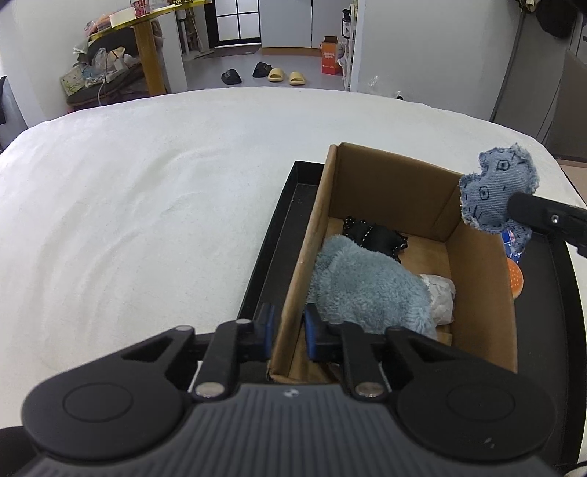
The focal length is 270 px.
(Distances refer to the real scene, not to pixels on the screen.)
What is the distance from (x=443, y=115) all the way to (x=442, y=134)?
0.385 feet

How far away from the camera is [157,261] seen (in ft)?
0.96

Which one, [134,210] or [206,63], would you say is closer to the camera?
[134,210]

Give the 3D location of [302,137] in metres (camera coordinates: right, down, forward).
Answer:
(0.021, -0.184, 0.444)

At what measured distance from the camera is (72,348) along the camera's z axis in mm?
217

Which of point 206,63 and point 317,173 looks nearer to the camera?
point 317,173

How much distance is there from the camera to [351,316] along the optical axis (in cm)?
17.5

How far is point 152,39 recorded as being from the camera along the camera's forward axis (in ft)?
2.53

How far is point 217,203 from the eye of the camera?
34.9 cm

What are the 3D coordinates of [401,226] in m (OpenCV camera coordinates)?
(0.123, -0.020, 0.285)

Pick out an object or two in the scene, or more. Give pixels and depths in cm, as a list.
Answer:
- orange burger toy [515,280]: 22.5 cm
- white bed [146,205]: 35.2 cm
- open cardboard box [480,292]: 18.6 cm
- black tray [278,235]: 29.9 cm
- fluffy blue-grey cloth [367,290]: 17.7 cm

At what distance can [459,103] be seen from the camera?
1291 millimetres

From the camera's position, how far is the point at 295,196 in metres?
0.34

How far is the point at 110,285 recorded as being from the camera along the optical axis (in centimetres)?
27.1

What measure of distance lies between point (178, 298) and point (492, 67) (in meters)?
1.88

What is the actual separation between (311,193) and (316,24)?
2530 mm

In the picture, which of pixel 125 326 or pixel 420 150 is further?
pixel 420 150

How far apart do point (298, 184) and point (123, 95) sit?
4.326 feet
